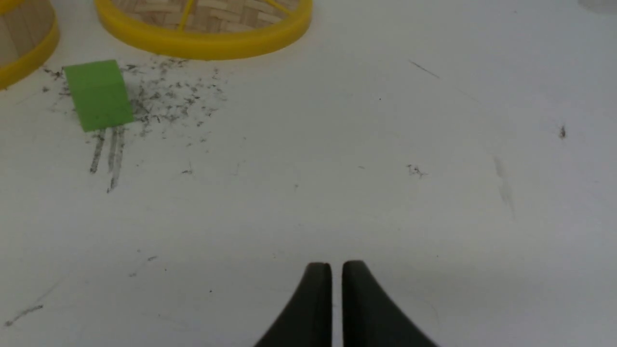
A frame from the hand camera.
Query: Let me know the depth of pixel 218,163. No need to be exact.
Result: Approximately 308 mm.
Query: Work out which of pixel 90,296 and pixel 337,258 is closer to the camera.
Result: Pixel 90,296.
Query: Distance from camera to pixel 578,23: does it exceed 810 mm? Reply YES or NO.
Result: NO.
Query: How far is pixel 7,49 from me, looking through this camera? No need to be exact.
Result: Approximately 332 mm.
